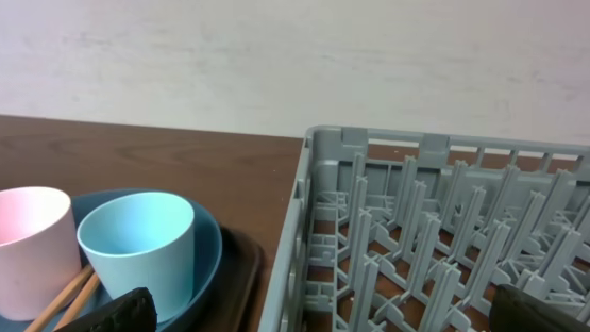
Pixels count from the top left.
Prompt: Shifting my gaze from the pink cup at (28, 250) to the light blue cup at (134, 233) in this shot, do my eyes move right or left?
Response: right

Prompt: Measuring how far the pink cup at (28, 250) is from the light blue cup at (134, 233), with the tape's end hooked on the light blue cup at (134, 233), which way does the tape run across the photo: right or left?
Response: left

